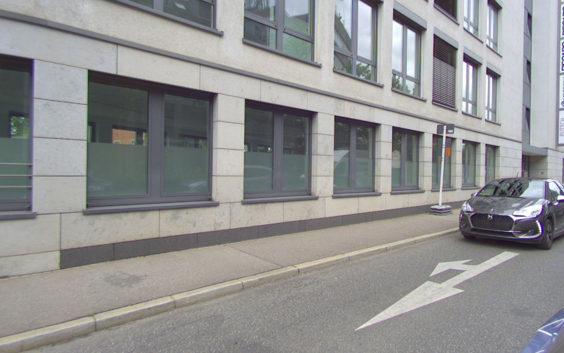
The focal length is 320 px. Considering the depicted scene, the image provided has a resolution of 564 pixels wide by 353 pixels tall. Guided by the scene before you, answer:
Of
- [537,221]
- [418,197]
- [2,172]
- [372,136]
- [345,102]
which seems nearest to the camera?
[2,172]

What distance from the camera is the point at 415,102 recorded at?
10.7m

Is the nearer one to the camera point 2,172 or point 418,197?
point 2,172

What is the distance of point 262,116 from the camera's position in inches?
396

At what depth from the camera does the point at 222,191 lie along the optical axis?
6150 millimetres

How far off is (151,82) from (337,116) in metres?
4.78

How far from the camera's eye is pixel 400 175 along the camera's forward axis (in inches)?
416

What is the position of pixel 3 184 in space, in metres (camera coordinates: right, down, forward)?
(-3.74, 0.11, 4.42)

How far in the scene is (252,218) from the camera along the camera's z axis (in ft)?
21.7

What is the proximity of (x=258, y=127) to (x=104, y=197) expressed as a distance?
21.7ft

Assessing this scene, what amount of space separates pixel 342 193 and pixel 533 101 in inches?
946

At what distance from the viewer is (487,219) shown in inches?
271

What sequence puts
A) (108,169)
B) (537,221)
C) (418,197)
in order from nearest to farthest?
(108,169) < (537,221) < (418,197)

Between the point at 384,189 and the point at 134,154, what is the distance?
23.0 ft

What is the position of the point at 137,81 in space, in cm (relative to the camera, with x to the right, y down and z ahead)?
(-238, -151, 535)

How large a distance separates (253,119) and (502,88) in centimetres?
1380

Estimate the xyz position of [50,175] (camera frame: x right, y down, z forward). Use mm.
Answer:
(-3204, -19, 4549)

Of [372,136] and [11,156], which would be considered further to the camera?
[372,136]

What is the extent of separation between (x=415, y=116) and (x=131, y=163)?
8.97 metres

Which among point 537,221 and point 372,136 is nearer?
point 537,221

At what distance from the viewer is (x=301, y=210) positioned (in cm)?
747

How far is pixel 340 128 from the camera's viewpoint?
12.3m

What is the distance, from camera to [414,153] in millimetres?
11438
